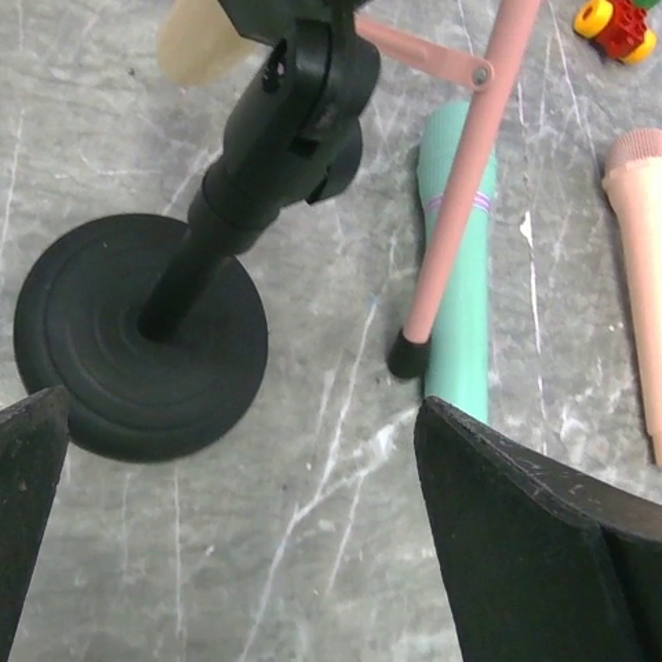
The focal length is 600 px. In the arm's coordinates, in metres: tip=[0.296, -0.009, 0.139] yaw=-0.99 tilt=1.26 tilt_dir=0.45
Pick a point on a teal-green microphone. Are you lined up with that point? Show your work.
Teal-green microphone: at (458, 355)
Where the gripper would land, going straight down: (141, 463)
Offset right in the picture ≈ 0.155 m
Offset up in the picture ≈ 0.062 m
Picture right, in the arm's axes = (cos(yaw), sin(yaw)) = (cos(-0.99), sin(-0.99)) = (0.549, -0.836)
Picture up, in the arm's axes = (-sin(yaw), cos(yaw)) = (0.836, 0.549)
Move = offset right × picture right + offset up × picture up = 0.155 × (0.549, -0.836) + 0.062 × (0.836, 0.549) = (0.137, -0.096) m
Target = tip + move = (0.296, -0.009) + (0.137, -0.096) = (0.433, -0.105) m
Distance to move = √(0.137² + (-0.096)²) = 0.167 m
Lined up (within 0.02 m)? 0.167 ≥ 0.02, so no
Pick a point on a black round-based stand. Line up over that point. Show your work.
Black round-based stand: at (162, 392)
Where the gripper would land, going straight down: (141, 463)
Offset right in the picture ≈ 0.004 m
Offset up in the picture ≈ 0.030 m
Picture right, in the arm's axes = (cos(yaw), sin(yaw)) = (cos(-0.99), sin(-0.99)) = (0.549, -0.836)
Picture up, in the arm's axes = (-sin(yaw), cos(yaw)) = (0.836, 0.549)
Move = offset right × picture right + offset up × picture up = 0.004 × (0.549, -0.836) + 0.030 × (0.836, 0.549) = (0.027, 0.013) m
Target = tip + move = (0.296, -0.009) + (0.027, 0.013) = (0.323, 0.004) m
Distance to move = √(0.027² + 0.013²) = 0.030 m
Lined up to begin with (within 0.02 m)? 0.030 ≥ 0.02, so no
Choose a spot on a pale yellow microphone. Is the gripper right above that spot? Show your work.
Pale yellow microphone: at (646, 168)
Where the gripper would land, going straight down: (141, 463)
Offset right in the picture ≈ 0.318 m
Offset up in the picture ≈ 0.213 m
Picture right, in the arm's axes = (cos(yaw), sin(yaw)) = (cos(-0.99), sin(-0.99)) = (0.549, -0.836)
Picture up, in the arm's axes = (-sin(yaw), cos(yaw)) = (0.836, 0.549)
Move = offset right × picture right + offset up × picture up = 0.318 × (0.549, -0.836) + 0.213 × (0.836, 0.549) = (0.353, -0.149) m
Target = tip + move = (0.296, -0.009) + (0.353, -0.149) = (0.649, -0.158) m
Distance to move = √(0.353² + (-0.149)²) = 0.383 m
Lined up (within 0.02 m)? 0.383 ≥ 0.02, so no
